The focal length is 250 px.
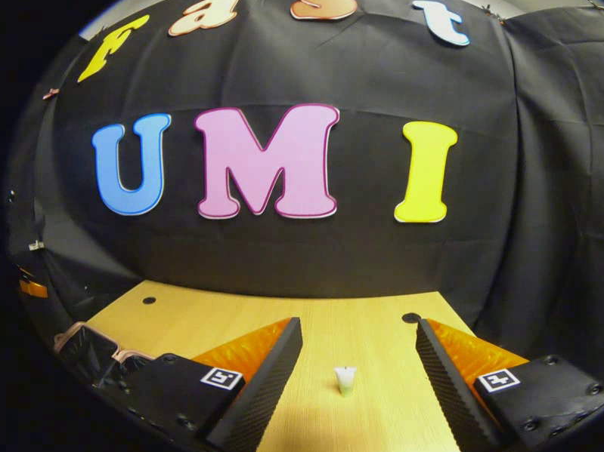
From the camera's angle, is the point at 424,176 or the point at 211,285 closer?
the point at 424,176

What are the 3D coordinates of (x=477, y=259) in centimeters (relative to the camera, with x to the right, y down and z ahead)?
(56.4, 13.4, 62.9)

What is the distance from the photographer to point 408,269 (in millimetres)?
650

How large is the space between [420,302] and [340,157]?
1.787 ft

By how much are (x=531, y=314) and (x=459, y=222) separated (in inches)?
19.96

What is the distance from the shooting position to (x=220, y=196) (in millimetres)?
582

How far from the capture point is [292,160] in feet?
1.774

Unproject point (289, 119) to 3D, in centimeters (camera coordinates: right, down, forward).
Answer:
(-3.9, -27.7, 51.0)

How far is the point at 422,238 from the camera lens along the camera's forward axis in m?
0.610

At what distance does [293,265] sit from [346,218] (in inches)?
8.30

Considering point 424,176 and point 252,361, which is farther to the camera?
point 424,176

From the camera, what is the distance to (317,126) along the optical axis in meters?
0.513

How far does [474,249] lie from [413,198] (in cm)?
31.2

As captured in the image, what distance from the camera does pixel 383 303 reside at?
26.34 inches

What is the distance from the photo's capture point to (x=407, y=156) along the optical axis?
53.2 centimetres

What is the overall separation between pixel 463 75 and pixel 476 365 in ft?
2.561

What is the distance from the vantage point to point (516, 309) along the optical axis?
0.550 m

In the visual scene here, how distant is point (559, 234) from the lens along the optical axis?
0.421 meters

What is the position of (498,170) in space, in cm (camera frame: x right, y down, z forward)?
(58.5, -19.4, 53.1)

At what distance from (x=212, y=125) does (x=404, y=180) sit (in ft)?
1.680

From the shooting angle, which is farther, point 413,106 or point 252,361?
point 413,106
